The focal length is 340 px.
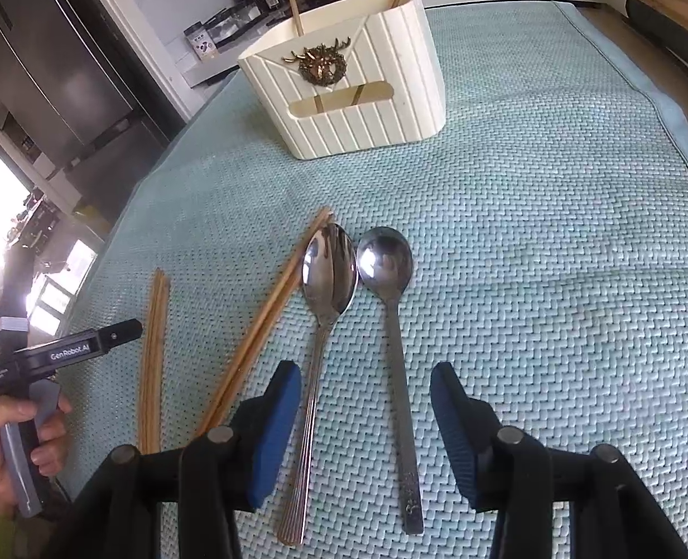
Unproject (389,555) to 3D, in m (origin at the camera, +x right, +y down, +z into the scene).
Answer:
(0.020, 0.139, 0.130)

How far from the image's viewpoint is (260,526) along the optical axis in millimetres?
160

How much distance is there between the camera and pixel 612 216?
17.8cm

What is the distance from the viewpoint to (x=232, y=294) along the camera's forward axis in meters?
0.271

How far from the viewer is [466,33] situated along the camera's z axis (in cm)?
40.7

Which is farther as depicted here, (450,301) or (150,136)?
(150,136)

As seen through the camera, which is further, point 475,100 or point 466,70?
point 466,70

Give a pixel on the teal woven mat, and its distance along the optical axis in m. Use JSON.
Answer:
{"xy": [564, 238], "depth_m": 0.187}

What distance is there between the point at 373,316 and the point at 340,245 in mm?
51

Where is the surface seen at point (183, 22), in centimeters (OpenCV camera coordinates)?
(-48.2, -74.1, 70.6)

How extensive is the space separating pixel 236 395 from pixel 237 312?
70 millimetres

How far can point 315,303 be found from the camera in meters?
0.225

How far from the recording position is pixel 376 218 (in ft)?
0.817

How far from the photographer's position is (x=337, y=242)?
225 millimetres

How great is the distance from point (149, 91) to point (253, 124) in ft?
1.972

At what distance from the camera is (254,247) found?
0.293m

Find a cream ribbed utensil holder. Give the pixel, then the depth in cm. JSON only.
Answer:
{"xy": [359, 87], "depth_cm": 25.0}

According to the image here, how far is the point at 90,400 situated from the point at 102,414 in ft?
0.134

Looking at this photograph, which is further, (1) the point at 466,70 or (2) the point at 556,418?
(1) the point at 466,70
